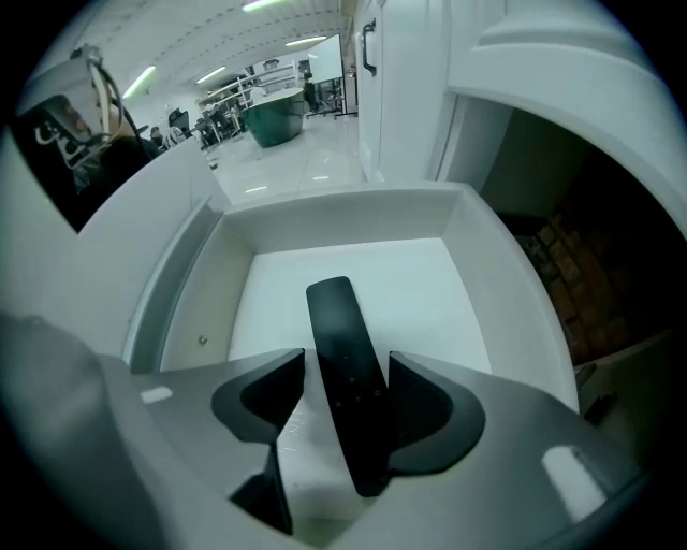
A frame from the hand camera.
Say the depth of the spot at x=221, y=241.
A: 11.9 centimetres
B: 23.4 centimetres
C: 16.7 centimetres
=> A: 11.9 centimetres
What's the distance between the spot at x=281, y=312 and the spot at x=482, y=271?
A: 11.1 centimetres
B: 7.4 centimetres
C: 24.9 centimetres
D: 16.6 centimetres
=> D: 16.6 centimetres
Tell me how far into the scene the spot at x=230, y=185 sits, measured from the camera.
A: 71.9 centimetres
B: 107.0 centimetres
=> B: 107.0 centimetres
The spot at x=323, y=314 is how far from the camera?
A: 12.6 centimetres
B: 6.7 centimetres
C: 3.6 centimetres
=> A: 12.6 centimetres
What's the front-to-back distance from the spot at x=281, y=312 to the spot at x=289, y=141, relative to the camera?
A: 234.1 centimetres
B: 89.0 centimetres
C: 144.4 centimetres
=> C: 144.4 centimetres
